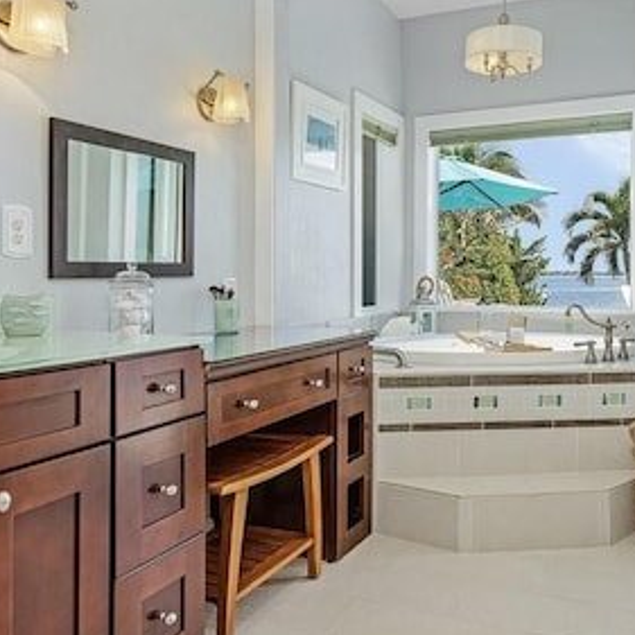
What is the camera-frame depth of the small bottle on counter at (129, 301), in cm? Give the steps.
Edge pixels: (131, 263), (131, 338)
Physical size across the line of sight ~ 24.4 cm
Size in the image = 338 - 263 = 75 px
Focal length ~ 750 px
Depth = focal length * physical size / size in the image = 750 * 24.4 / 75 = 244.0 cm
